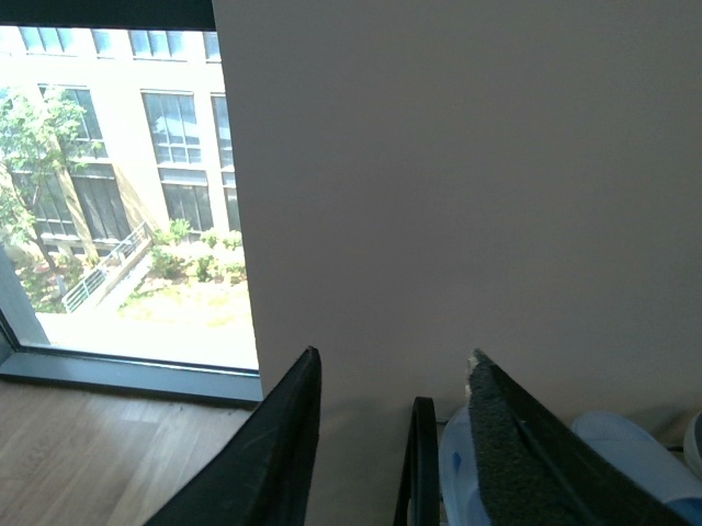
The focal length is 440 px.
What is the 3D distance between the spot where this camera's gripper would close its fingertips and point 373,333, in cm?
37.3

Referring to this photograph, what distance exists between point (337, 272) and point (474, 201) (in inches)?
5.72

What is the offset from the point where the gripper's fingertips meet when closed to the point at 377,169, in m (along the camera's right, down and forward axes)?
(0.015, -0.105, 0.268)

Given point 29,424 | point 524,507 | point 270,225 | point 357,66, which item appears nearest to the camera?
point 524,507

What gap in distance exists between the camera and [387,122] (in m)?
0.347

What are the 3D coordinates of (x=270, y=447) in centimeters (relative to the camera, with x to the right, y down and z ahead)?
(-1.2, 2.7, 6.7)

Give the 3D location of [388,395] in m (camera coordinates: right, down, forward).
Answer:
(0.047, 0.150, 0.521)

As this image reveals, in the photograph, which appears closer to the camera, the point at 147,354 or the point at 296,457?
the point at 296,457

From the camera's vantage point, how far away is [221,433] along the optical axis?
103.6 cm

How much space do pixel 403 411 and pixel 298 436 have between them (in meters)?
0.488

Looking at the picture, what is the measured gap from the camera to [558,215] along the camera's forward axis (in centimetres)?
37.9

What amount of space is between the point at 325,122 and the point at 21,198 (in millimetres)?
855

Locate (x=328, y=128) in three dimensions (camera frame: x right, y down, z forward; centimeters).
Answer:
(-1.7, -11.4, 35.5)

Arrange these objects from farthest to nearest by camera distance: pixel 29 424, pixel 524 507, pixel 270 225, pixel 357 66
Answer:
pixel 29 424, pixel 270 225, pixel 357 66, pixel 524 507

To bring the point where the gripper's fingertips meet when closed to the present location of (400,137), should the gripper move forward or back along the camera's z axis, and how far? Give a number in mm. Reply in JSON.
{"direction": "forward", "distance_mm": 251}

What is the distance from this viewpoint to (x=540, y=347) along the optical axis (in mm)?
462

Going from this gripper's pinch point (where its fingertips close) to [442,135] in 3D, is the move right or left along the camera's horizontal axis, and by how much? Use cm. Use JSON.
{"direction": "right", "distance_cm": 6.5}

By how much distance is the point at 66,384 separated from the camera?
1.125m

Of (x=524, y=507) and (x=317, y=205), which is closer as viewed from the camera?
(x=524, y=507)

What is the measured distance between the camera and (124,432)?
3.370 feet

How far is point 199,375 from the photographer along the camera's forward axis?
114.6 centimetres

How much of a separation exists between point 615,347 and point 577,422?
0.088 metres

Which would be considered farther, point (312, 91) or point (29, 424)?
point (29, 424)

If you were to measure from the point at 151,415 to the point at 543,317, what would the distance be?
979 mm

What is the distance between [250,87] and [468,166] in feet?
0.611

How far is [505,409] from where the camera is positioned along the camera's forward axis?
3.07 inches

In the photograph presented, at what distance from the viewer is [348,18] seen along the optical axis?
30.9 centimetres
